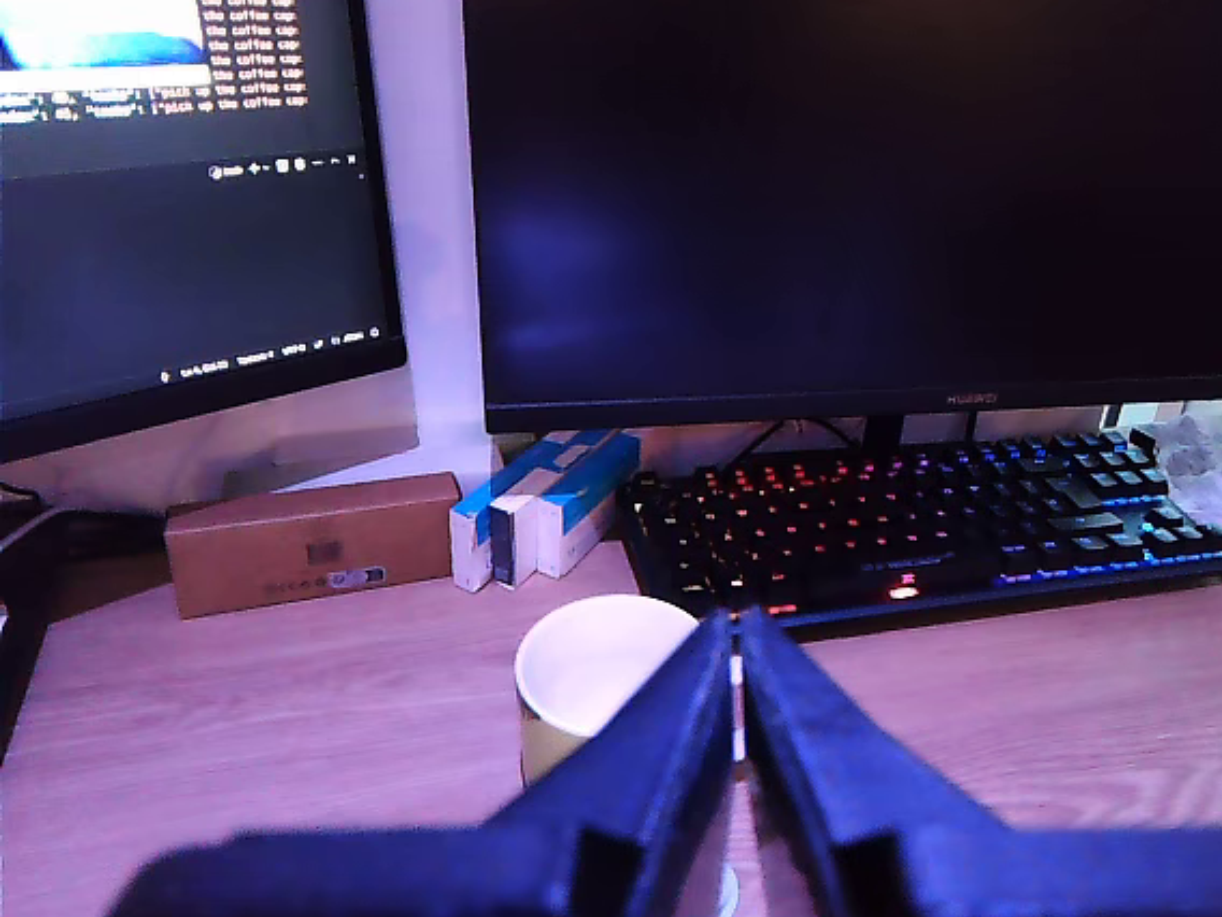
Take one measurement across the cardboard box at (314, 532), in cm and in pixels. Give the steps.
True size ≈ 5.8 cm
Endpoints: (308, 491), (324, 595)
Size in the image = √((324 − 308)² + (595 − 491)²) = 105 px
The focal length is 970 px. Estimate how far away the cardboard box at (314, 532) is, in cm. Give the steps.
Distance = focal length × true size / size in the image = 970 × 5.8 / 105 = 53.6 cm
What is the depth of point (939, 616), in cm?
55.8
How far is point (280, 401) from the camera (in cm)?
56.3
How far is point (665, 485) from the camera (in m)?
0.61
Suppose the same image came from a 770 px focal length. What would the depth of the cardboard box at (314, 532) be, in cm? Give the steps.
Distance = focal length × true size / size in the image = 770 × 5.8 / 105 = 42.5 cm
